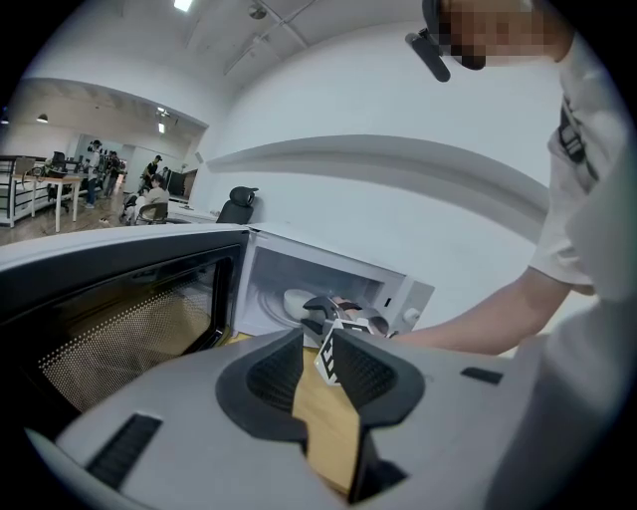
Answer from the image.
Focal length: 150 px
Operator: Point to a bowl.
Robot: [297, 298]
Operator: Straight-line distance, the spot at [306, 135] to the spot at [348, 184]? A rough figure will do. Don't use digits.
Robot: fifteen inches
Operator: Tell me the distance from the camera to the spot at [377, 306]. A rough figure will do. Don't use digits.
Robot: thirteen inches
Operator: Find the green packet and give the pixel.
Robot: not in view
